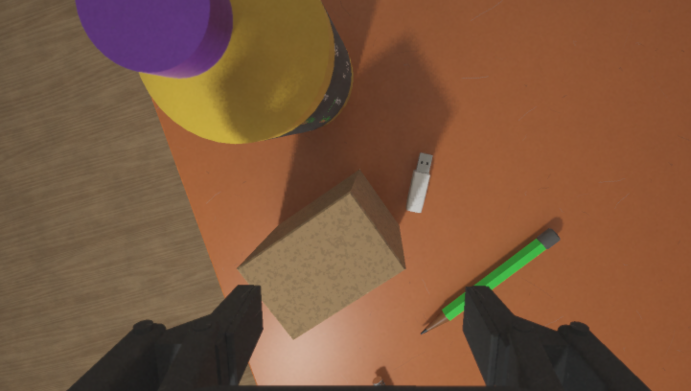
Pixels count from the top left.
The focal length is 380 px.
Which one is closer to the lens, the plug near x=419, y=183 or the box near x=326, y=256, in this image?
The box.

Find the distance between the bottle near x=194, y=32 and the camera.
8.5 cm.

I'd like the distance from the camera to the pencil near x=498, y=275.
24.3 cm.

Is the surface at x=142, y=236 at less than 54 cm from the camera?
No.

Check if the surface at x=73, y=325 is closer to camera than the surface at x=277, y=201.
No.

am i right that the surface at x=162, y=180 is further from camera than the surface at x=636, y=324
Yes.

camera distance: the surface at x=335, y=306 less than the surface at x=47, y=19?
Yes.

